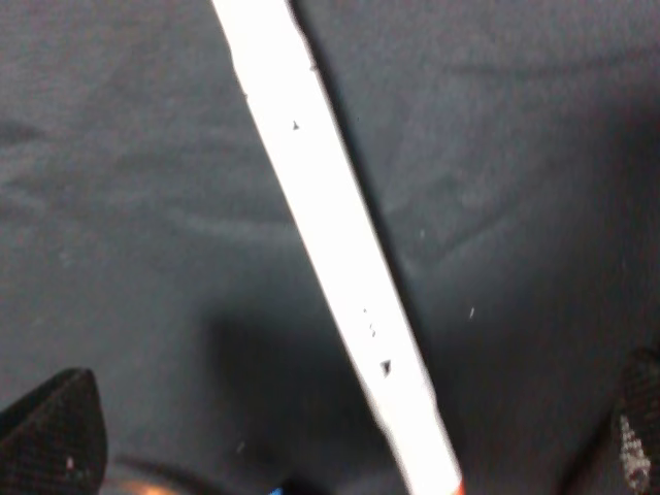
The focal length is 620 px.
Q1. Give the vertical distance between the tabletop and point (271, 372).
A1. 0.000 metres

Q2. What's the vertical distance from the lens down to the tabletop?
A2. 0.153 metres

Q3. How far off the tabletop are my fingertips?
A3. 0.042 metres

